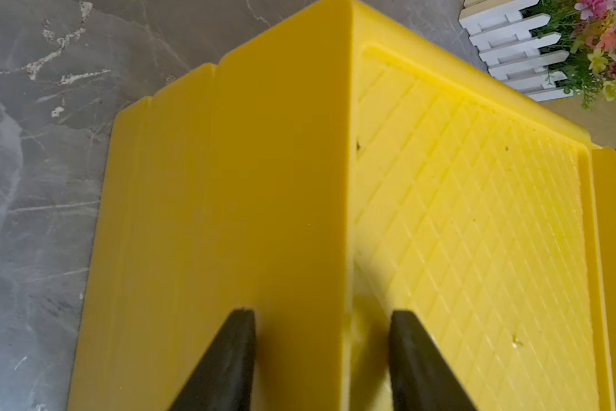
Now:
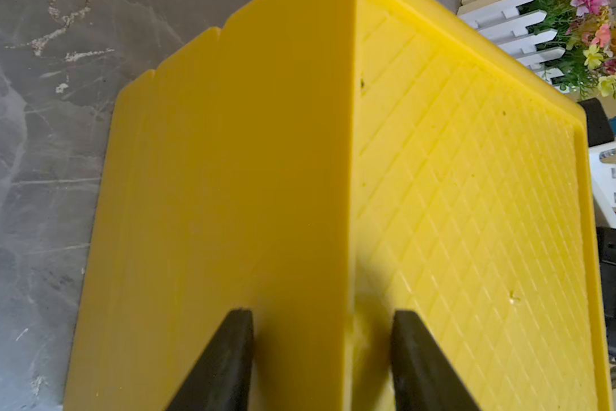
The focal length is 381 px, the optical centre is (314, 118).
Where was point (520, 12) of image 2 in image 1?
[523, 16]
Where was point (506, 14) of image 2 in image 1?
[509, 18]
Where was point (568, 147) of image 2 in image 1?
[572, 173]
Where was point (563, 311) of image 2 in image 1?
[566, 348]
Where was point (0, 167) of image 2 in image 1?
out of view
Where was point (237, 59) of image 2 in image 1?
[229, 105]
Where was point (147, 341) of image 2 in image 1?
[143, 386]
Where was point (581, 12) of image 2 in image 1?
[586, 16]
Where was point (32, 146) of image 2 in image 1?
[28, 172]
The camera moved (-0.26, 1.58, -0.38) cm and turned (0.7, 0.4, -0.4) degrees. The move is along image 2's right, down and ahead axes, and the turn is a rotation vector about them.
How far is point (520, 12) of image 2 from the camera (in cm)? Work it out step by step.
Match in image 1: (523, 16)
Lens distortion: small, but non-square pixels can throw off triangulation
Estimated depth ≈ 56.0 cm
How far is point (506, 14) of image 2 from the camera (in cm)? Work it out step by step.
Match in image 1: (509, 18)
Lens distortion: small, but non-square pixels can throw off triangulation
Estimated depth ≈ 56.5 cm
